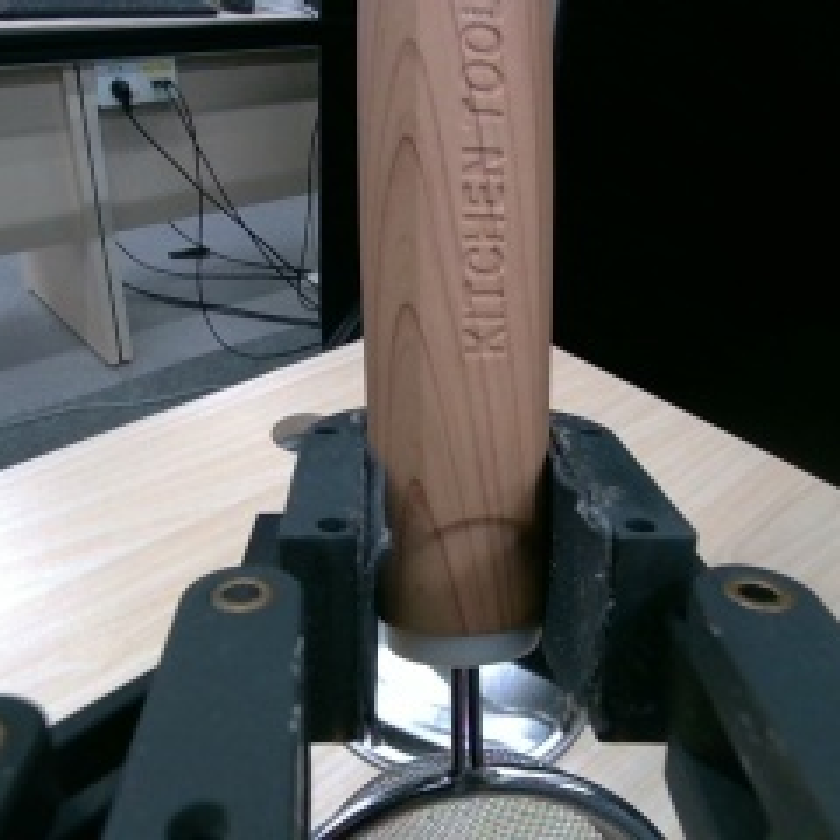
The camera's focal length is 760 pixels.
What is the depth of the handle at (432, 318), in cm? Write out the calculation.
Physical size ≈ 2.3 cm
Opposite edges: (365, 318), (551, 318)
Size in the image = 551 − 365 = 186 px
Depth = focal length × physical size / size in the image = 760 × 2.3 / 186 = 9.4 cm
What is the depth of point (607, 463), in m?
0.09
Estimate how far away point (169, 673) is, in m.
0.06
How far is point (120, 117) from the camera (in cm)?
152.1
